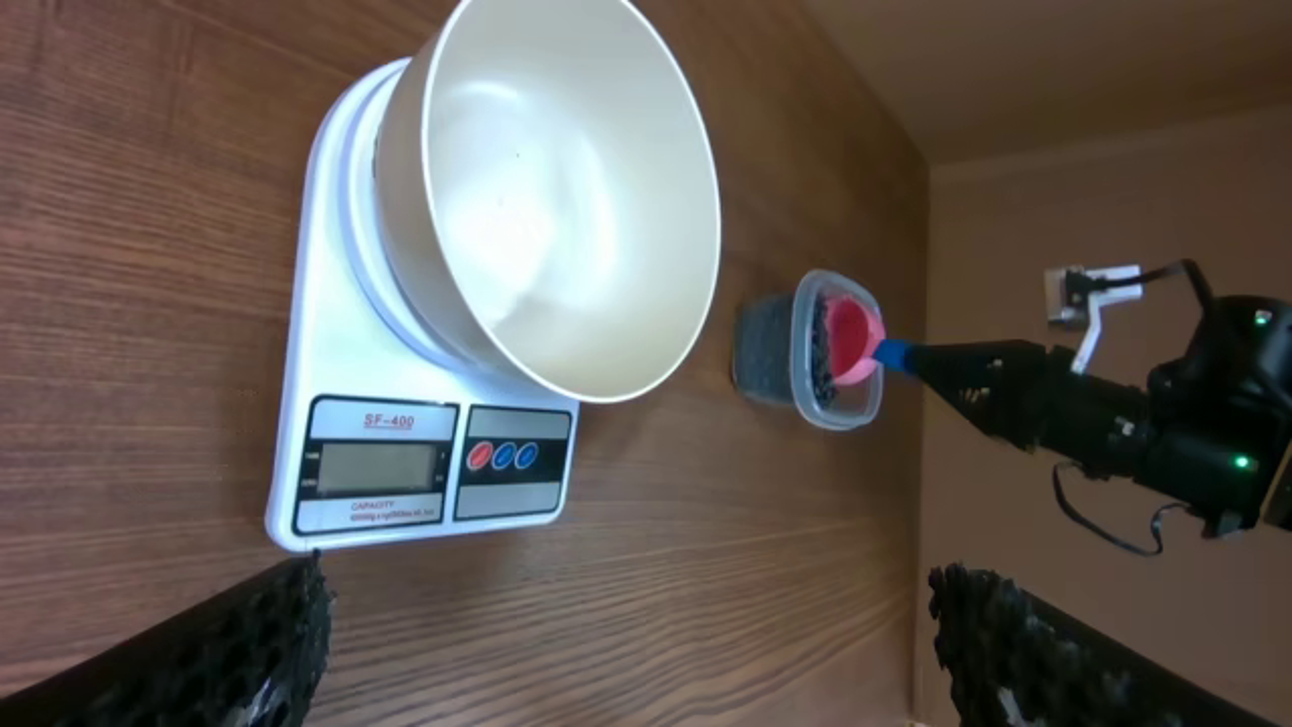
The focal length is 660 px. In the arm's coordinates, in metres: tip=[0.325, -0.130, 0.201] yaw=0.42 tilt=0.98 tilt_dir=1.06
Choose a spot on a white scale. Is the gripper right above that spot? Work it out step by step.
White scale: at (424, 441)
Spot straight below the gripper: (181, 480)
Gap right in the picture ≈ 0.086 m
Gap up in the picture ≈ 0.012 m
Picture right, in the arm's axes = (cos(yaw), sin(yaw)) = (cos(0.42), sin(0.42)) = (0.913, 0.408)
Picture up, in the arm's axes = (-sin(yaw), cos(yaw)) = (-0.408, 0.913)
Move = gap right * picture right + gap up * picture up = 0.086 * (0.913, 0.408) + 0.012 * (-0.408, 0.913) = (0.074, 0.046) m
Target = tip + move = (0.325, -0.130) + (0.074, 0.046) = (0.399, -0.084) m
Distance to move = sqrt(0.074^2 + 0.046^2) = 0.087 m
Lined up (within 0.02 m)? 0.087 >= 0.02, so no
